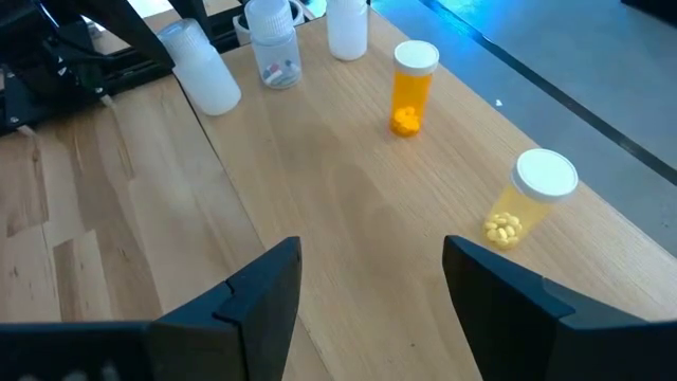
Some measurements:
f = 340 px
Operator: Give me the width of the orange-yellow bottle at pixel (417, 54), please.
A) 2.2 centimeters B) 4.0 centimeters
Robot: A) 2.2 centimeters
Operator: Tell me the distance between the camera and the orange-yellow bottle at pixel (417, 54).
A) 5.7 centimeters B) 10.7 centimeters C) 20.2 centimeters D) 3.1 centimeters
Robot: C) 20.2 centimeters
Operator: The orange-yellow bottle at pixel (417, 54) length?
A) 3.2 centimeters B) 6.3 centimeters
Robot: B) 6.3 centimeters
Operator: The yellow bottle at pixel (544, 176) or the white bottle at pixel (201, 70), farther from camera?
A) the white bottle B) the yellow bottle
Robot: A) the white bottle
